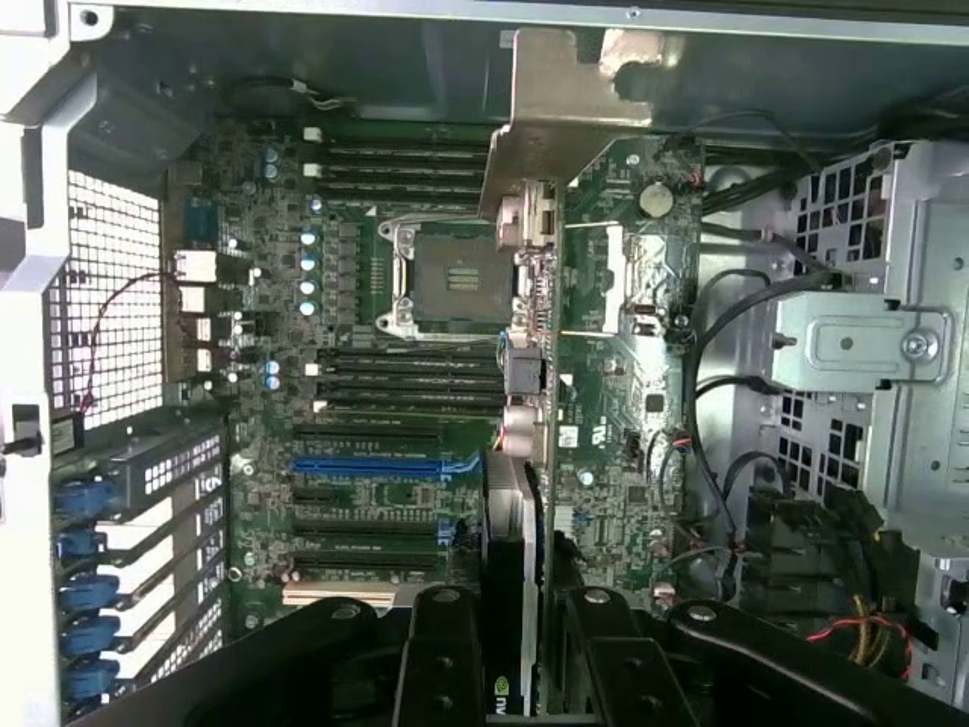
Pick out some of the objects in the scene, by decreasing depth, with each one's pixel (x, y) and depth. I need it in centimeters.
black cable: [753, 382], 38.0 cm
black RAM module slot: [303, 527], 37.2 cm
black RAM module slot: [312, 559], 37.2 cm
black RAM module slot: [429, 435], 36.6 cm
black cable: [701, 300], 36.5 cm
blue expansion slot: [318, 465], 36.4 cm
green computer motherboard: [362, 379], 36.2 cm
CPU socket: [451, 282], 35.8 cm
black cable: [739, 464], 35.7 cm
silver metal bracket: [848, 343], 28.7 cm
blue expansion slot: [82, 682], 25.2 cm
blue expansion slot: [93, 635], 25.2 cm
blue expansion slot: [82, 592], 24.8 cm
blue expansion slot: [71, 542], 24.8 cm
blue expansion slot: [74, 499], 24.3 cm

